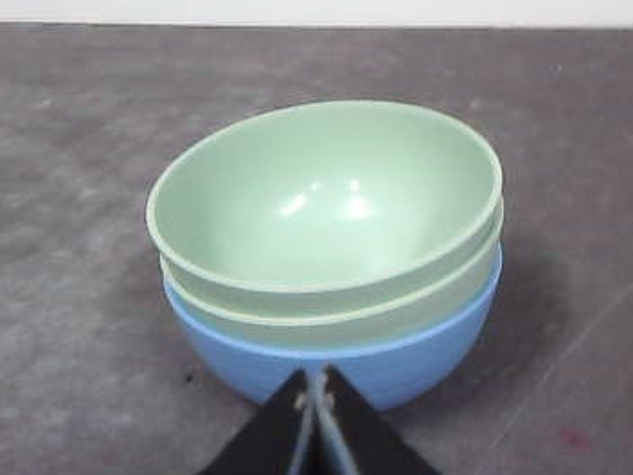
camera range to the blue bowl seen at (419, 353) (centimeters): 28.0
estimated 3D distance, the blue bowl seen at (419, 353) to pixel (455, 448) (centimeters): 4.9
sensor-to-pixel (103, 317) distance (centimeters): 39.6
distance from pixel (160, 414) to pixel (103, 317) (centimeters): 8.1
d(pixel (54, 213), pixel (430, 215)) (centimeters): 25.4
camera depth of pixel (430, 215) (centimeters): 34.9
